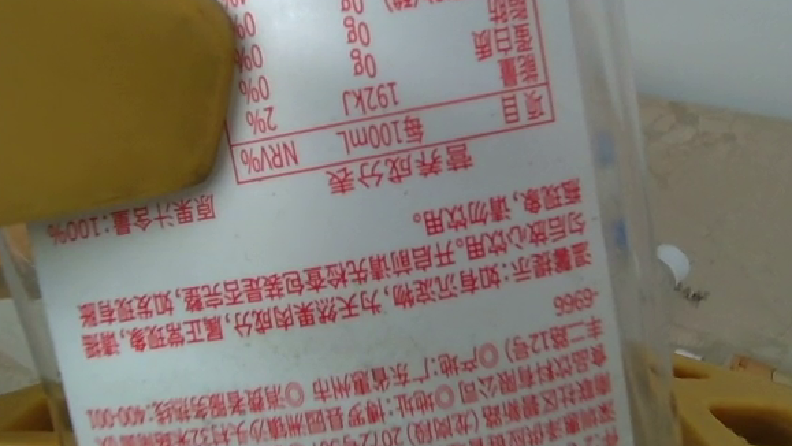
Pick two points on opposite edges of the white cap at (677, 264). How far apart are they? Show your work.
Actual span ≈ 2.8 cm
Endpoints: (664, 245), (686, 277)
Span in the image = √((686 - 664)² + (277 - 245)²) = 39 px
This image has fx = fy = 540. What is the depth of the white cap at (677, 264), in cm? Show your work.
Distance from the camera = focal length · actual span / span in the image = 540 · 2.8 / 39 = 38.8 cm
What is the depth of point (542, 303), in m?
0.057
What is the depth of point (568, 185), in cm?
5.7
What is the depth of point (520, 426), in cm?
5.7
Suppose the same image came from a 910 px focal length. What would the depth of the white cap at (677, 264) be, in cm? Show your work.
Distance from the camera = focal length · actual span / span in the image = 910 · 2.8 / 39 = 65.3 cm
